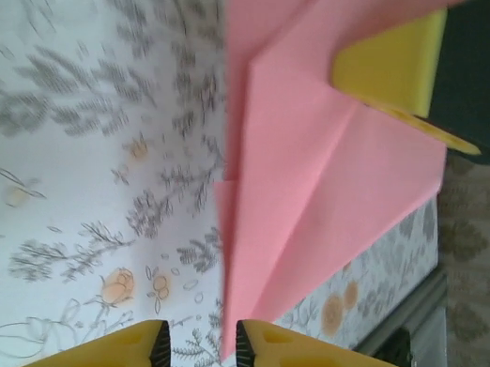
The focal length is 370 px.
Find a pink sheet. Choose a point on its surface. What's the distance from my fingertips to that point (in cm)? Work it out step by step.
Where the fingertips would meet: pixel (203, 335), depth ≈ 9.4 cm
Pink sheet: pixel (326, 173), depth ≈ 15.5 cm
Ahead = object depth − fingertip depth = 15.5 − 9.4 = 6.1 cm
Right of the fingertips ≈ 5.3 cm
Down from the fingertips ≈ -4.6 cm
Total distance = √(ahead² + right² + down²) = √(6.1² + 5.3² + (-4.6)²) = 9.3 cm
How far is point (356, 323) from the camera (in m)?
0.372
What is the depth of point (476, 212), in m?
0.557
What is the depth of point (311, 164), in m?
0.154
